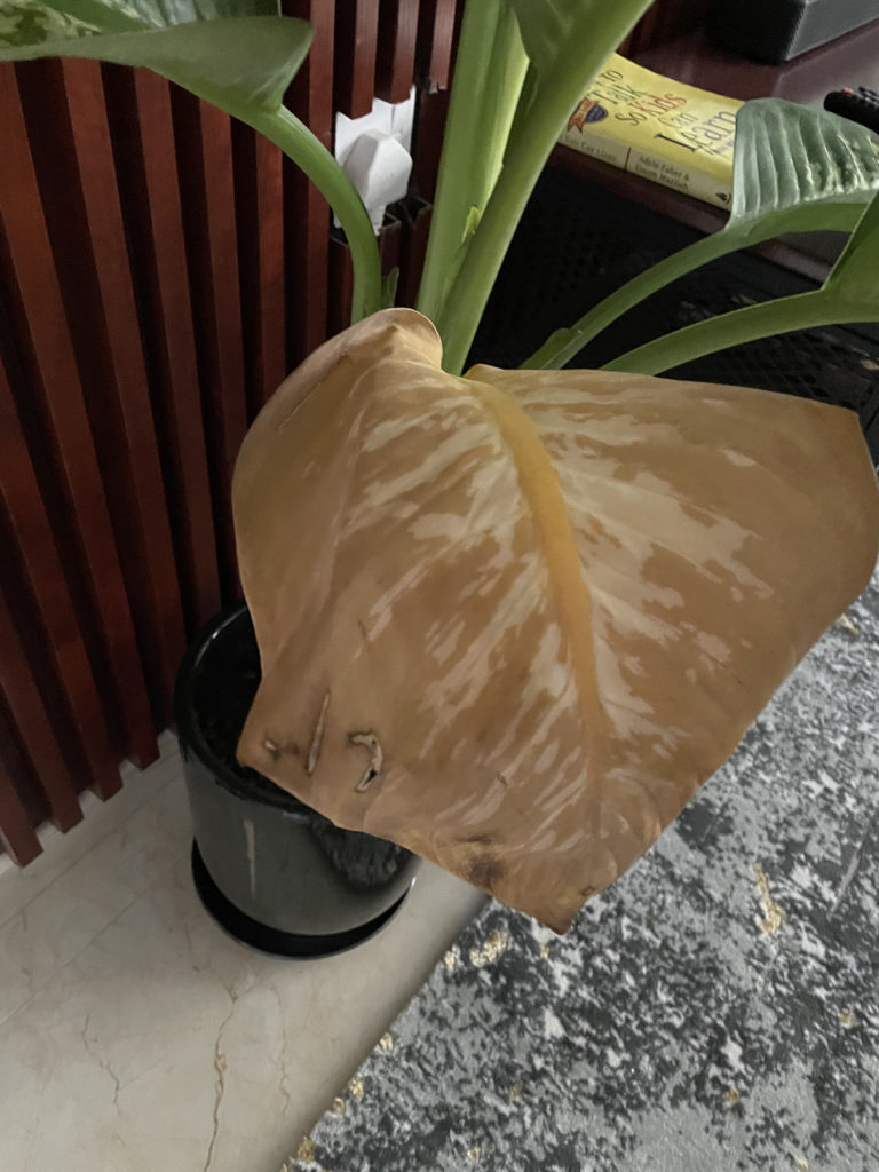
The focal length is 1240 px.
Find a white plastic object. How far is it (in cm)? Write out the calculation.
Location: (378, 153)
Opposite edges: (375, 231), (380, 99)
Size in pixels = √((380 − 375)² + (231 − 99)²) = 132 px
Physical size ≈ 10.3 cm
Distance from the camera = focal length × physical size / size in pixels = 1240 × 10.3 / 132 = 96.8 cm
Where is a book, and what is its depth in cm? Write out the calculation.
Location: (657, 131)
Opposite edges: (585, 97), (730, 160)
Size in pixels = √((730 − 585)² + (160 − 97)²) = 158 px
Physical size ≈ 12.6 cm
Distance from the camera = focal length × physical size / size in pixels = 1240 × 12.6 / 158 = 98.9 cm
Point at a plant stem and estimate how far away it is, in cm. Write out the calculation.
Location: (680, 269)
Opposite edges: (523, 362), (856, 205)
Size in pixels = √((856 − 523)² + (362 − 205)²) = 368 px
Physical size ≈ 23.5 cm
Distance from the camera = focal length × physical size / size in pixels = 1240 × 23.5 / 368 = 79.2 cm
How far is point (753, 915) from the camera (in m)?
1.193
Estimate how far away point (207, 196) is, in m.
0.862
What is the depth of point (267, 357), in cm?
99.8
